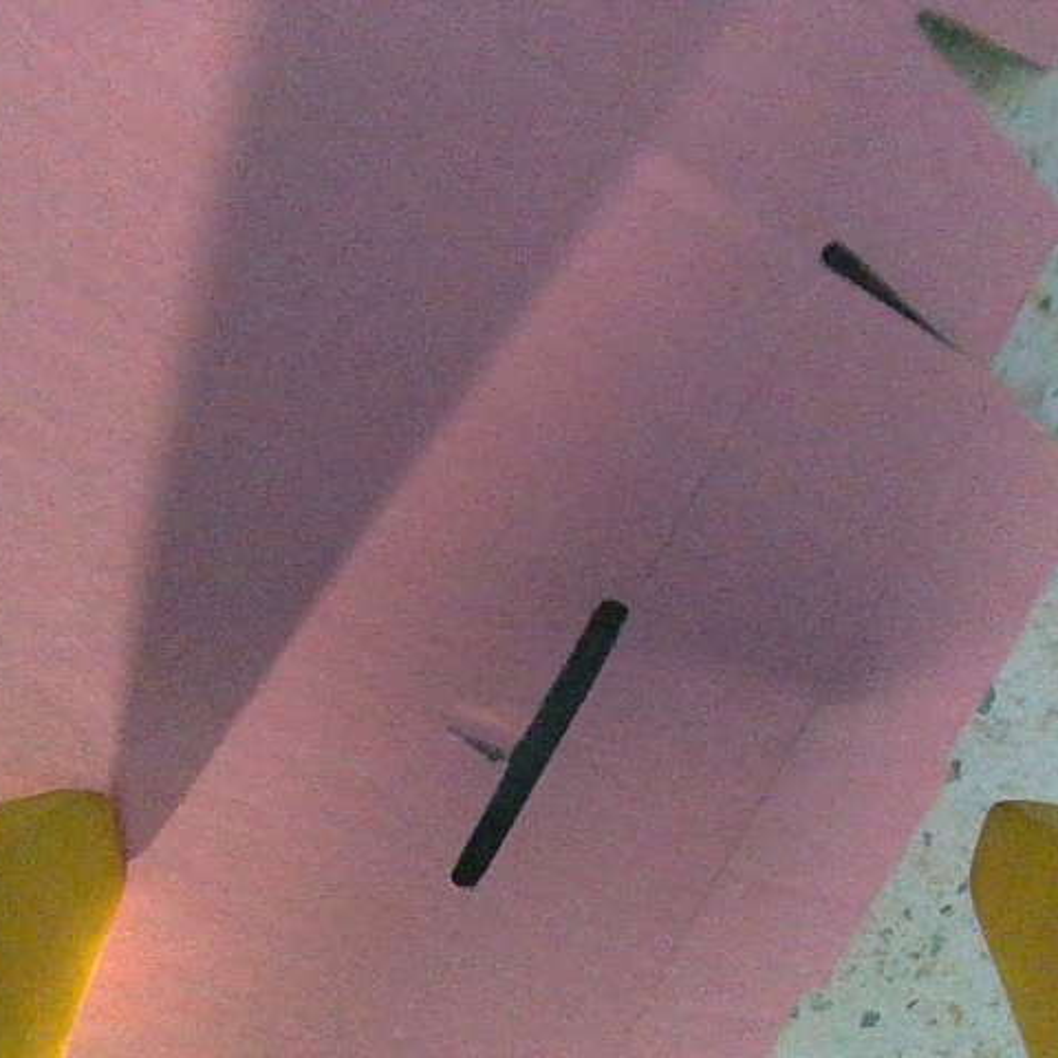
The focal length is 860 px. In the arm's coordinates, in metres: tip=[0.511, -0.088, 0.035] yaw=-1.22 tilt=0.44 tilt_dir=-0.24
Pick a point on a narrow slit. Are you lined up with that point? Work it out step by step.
Narrow slit: at (534, 750)
Spot straight below the gripper: (514, 789)
Offset right in the image ~ 0.003 m
Offset up in the image ~ 0.004 m
Image right, in the arm's axes = (cos(yaw), sin(yaw)) = (cos(-1.22), sin(-1.22)) = (0.344, -0.939)
Image up, in the arm's axes = (-sin(yaw), cos(yaw)) = (0.939, 0.344)
Move = offset right * image right + offset up * image up = 0.003 * (0.344, -0.939) + 0.004 * (0.939, 0.344) = (0.005, -0.001) m
Goal = tip + move = (0.511, -0.088) + (0.005, -0.001) = (0.516, -0.089) m
Length of the move = sqrt(0.005**2 + (-0.001)**2) = 0.005 m
Lined up (within 0.02 m)? 0.005 < 0.02, so yes
